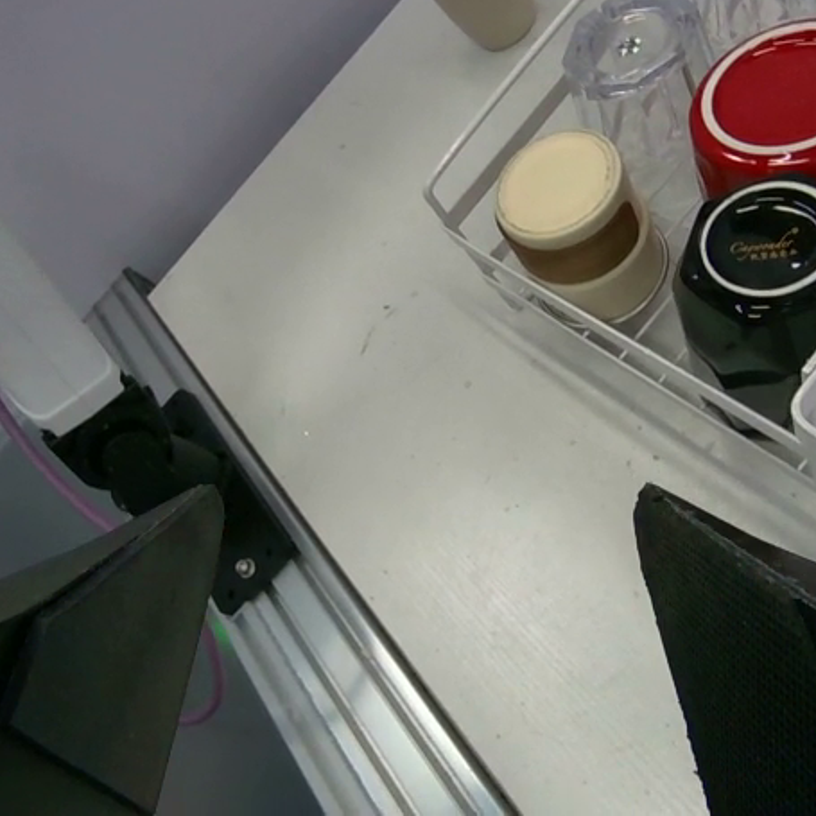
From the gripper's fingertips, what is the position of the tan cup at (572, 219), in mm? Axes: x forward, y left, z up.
(172, -66, 99)
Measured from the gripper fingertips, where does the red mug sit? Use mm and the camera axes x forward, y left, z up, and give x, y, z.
(138, -154, 140)
